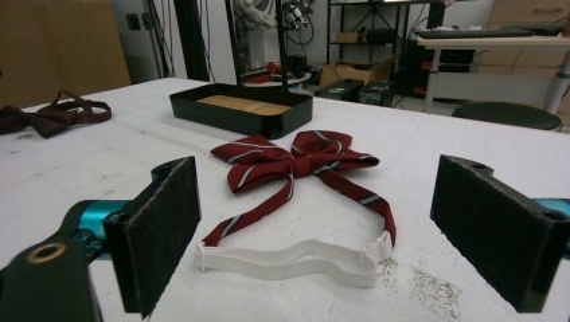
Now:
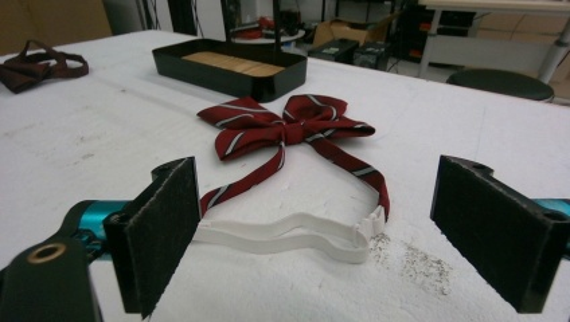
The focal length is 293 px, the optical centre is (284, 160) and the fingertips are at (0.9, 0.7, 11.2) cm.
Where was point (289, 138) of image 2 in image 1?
[297, 171]
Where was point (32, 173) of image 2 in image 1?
[59, 209]
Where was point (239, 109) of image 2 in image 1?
[250, 145]
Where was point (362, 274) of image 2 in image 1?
[371, 298]
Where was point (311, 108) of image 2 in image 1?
[317, 142]
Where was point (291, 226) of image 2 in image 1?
[300, 252]
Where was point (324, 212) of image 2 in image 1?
[333, 239]
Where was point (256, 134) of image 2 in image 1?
[265, 168]
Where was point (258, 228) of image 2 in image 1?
[269, 255]
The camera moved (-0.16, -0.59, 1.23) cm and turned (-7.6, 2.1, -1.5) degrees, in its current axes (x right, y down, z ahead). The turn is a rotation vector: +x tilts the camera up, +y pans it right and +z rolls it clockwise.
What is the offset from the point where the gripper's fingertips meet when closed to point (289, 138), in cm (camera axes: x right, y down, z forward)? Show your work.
In image 1: (297, 171)
Lens distortion: small
Corrected for the turn = (297, 171) rotated by (7.6, -2.1, 1.5) degrees = (286, 132)
Parallax in y = 132 - 138 = -6 px, too small to triangulate
Depth ≈ 24.1 cm
Right of the camera = (x - centre x) * depth / focal length = (289 - 284) * 24.1 / 293 = 0.4 cm
Down from the camera = (y - centre y) * depth / focal length = (138 - 160) * 24.1 / 293 = -1.8 cm
From the fingertips = (right, down, depth) - fingertips = (0.4, -1.8, 24.1) - (0.9, 0.7, 11.2) = (-0.5, -2.5, 12.9) cm
Would the fingertips close on that exact spot? no
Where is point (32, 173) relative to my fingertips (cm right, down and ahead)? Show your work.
In image 1: (59, 209)
Lens distortion: small
Corrected for the turn = (59, 209) rotated by (7.6, -2.1, 1.5) degrees = (44, 164)
Parallax in x = 44 - 32 = 12 px
Pixels from centre = 44 - 284 = -240 px
Depth = (focal length * move right - pixels from centre * move ahead) / parallax = (293 * (-0.16) - (-240) * 1.23) / 12 = (-46.88 - (-295.2)) / 12 = 248.32 / 12 = 20.7 cm
Right of the camera ≈ -18.0 cm
Down from the camera ≈ 1.0 cm
From the fingertips = (right, down, depth) - fingertips = (-18.0, 1.0, 20.7) - (0.9, 0.7, 11.2) = (-18.9, 0.3, 9.5) cm
Would the fingertips close on that exact spot? no
